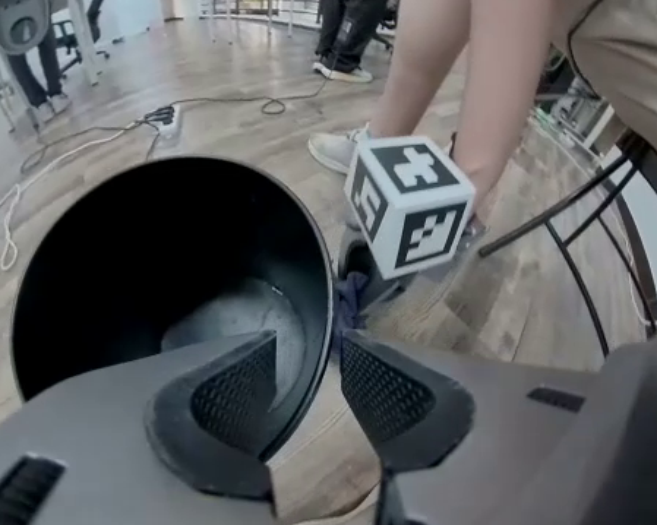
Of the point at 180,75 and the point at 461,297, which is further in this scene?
the point at 180,75

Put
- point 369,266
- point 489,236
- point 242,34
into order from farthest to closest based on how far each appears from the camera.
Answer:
point 242,34, point 489,236, point 369,266

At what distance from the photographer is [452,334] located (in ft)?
1.261

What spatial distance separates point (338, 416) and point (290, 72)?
1348mm

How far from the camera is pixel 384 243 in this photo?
146 mm

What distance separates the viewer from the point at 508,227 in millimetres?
534

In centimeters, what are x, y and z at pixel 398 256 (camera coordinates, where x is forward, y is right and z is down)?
(14.8, 4.8, -0.3)

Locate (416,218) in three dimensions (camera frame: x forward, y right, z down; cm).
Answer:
(12.8, 5.4, -2.6)

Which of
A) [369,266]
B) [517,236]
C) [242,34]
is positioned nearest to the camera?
[369,266]

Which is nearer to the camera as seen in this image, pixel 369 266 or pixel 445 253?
pixel 445 253

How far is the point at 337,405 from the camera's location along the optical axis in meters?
0.304

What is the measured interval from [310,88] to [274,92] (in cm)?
17.5

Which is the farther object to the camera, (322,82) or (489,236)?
(322,82)

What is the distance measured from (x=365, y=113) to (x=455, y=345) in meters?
0.807

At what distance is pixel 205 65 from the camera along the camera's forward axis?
868mm

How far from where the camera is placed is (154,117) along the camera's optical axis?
1.689ft

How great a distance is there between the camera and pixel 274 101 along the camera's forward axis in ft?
2.258

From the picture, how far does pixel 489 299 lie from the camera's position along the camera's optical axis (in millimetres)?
427

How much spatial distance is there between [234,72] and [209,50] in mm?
730

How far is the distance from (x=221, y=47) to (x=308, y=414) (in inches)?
84.92

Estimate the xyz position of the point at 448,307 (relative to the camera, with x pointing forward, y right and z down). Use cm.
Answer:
(40.7, 23.0, 9.2)

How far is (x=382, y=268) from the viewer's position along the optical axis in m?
0.160

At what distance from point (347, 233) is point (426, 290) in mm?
245
